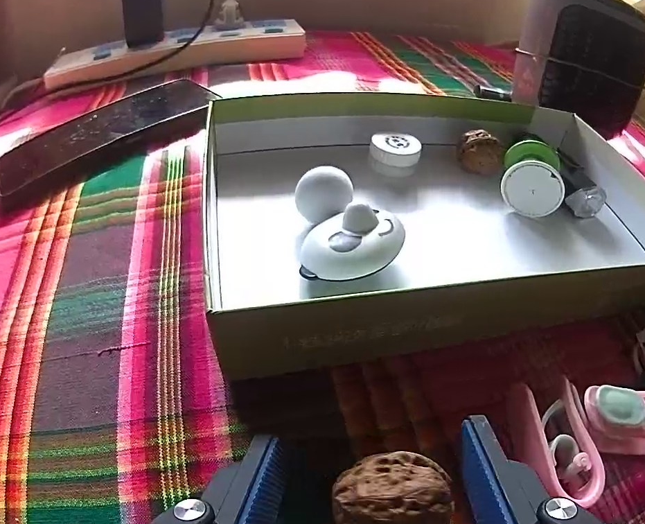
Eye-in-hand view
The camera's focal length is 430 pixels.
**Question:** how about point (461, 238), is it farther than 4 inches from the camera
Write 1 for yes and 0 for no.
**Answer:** 1

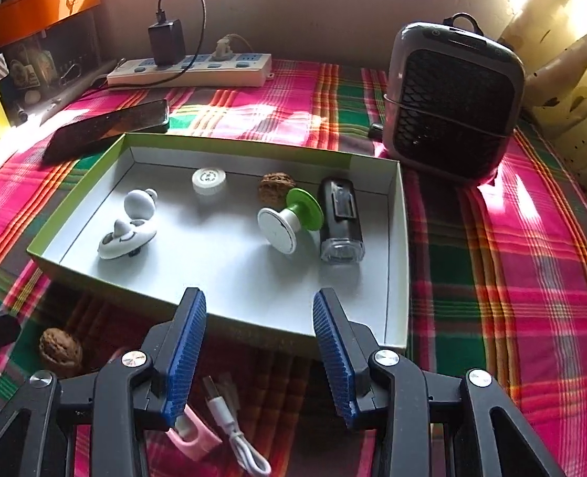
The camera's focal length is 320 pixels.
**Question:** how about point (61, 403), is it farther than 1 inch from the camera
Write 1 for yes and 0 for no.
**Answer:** 1

